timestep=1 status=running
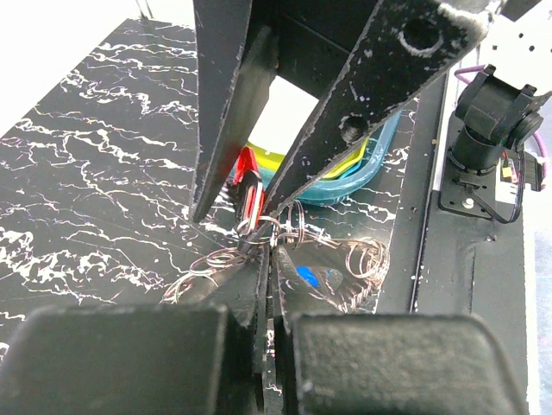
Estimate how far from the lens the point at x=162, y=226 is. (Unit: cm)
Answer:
About 48.3 centimetres.
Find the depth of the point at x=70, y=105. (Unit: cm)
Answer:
About 64.6 centimetres.
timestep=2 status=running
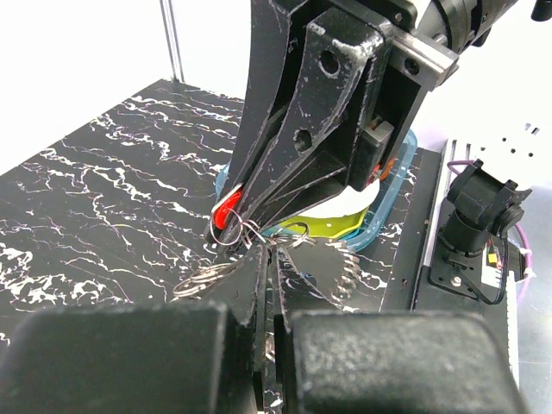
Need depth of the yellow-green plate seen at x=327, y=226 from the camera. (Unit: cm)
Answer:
About 48.3 centimetres.
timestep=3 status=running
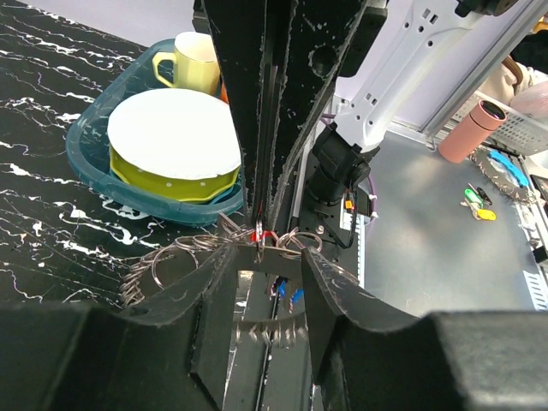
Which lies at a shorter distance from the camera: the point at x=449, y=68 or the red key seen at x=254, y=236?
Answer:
The red key seen at x=254, y=236.
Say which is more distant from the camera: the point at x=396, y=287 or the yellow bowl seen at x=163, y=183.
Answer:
The point at x=396, y=287.
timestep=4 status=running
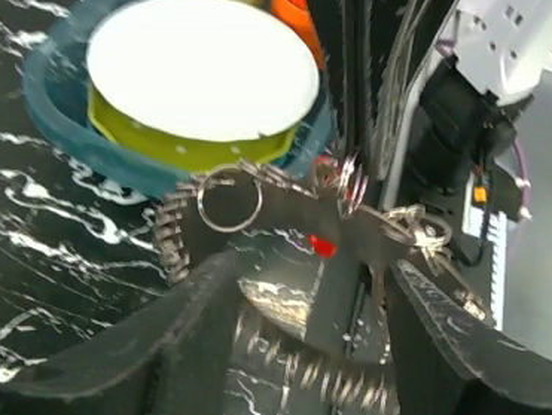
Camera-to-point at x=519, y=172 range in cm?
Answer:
About 63.4 centimetres.
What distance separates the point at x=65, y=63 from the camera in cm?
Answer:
About 50.8 centimetres.
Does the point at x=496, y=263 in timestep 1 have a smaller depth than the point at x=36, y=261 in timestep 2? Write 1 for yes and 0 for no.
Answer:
1
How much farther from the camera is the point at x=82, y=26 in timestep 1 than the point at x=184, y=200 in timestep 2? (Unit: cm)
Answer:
12.5 centimetres.
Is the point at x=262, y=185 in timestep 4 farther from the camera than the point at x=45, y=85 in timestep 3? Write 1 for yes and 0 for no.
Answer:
0
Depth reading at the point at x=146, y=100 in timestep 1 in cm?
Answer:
About 63.7 centimetres.
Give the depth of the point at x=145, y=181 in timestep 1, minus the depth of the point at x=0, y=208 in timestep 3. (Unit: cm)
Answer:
10.2 centimetres.
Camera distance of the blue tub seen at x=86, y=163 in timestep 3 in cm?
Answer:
About 40.6 centimetres.
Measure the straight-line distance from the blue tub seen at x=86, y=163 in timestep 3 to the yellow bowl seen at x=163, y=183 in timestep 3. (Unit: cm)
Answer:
About 9.4 centimetres.
